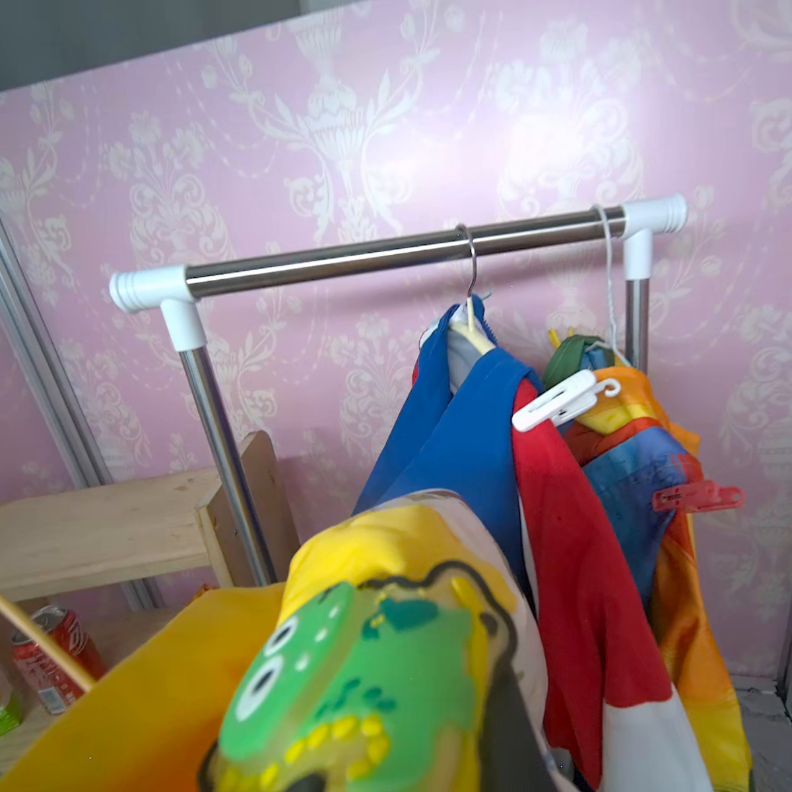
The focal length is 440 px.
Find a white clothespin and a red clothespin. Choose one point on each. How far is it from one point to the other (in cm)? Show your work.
White clothespin: pixel (569, 400), depth ≈ 30.4 cm
Red clothespin: pixel (701, 496), depth ≈ 30.7 cm
Difference in the image plane ≈ 11.1 cm
Depth difference = 30.7 − 30.4 = 0.3 cm
Distance = √(difference in the image plane² + depth difference²) = √(11.1² + 0.3²) = 11.1 cm
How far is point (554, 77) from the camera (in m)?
0.491
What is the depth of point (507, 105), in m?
0.509
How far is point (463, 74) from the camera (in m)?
0.507
